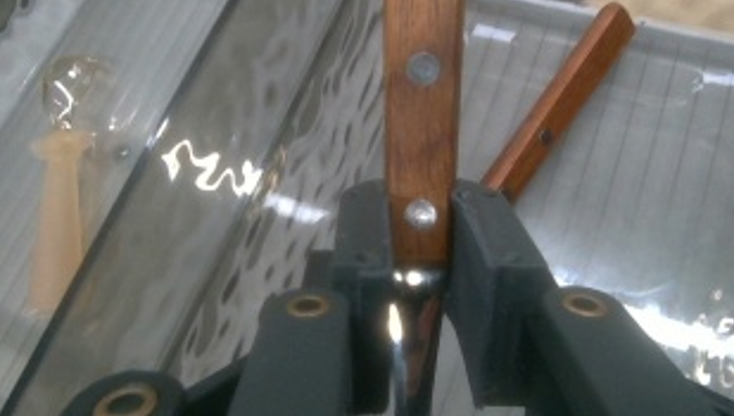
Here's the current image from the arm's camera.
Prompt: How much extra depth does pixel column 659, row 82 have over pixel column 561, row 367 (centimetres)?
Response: About 13.6 centimeters.

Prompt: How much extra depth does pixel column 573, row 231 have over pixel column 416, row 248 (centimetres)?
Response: About 9.7 centimeters.

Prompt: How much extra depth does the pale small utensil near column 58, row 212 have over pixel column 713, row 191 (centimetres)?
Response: About 3.2 centimeters.

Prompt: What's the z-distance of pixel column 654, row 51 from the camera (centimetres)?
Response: Roughly 20.3 centimeters from the viewpoint.

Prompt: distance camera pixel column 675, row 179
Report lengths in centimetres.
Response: Estimated at 18.6 centimeters.

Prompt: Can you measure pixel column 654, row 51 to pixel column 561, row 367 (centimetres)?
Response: 18.7 centimeters

